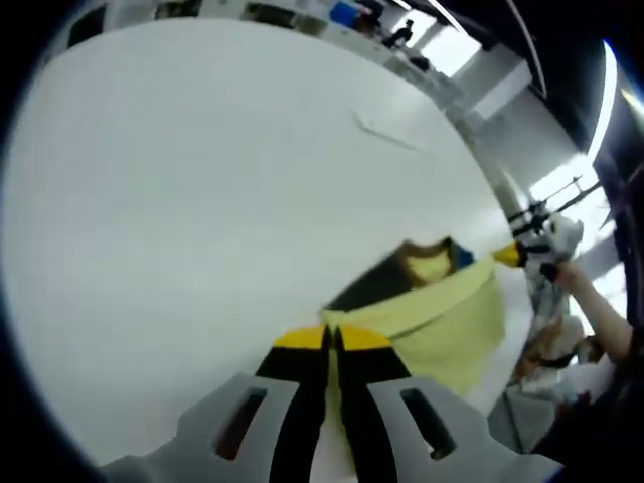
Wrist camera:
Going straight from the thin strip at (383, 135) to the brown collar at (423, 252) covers 22.6 cm.
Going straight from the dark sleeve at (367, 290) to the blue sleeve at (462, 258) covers 20.8 cm.
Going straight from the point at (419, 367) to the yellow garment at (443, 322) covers 7.8 cm.
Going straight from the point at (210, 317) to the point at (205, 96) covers 25.7 cm.
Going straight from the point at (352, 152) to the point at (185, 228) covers 22.6 cm.
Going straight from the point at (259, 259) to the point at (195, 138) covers 14.2 cm.
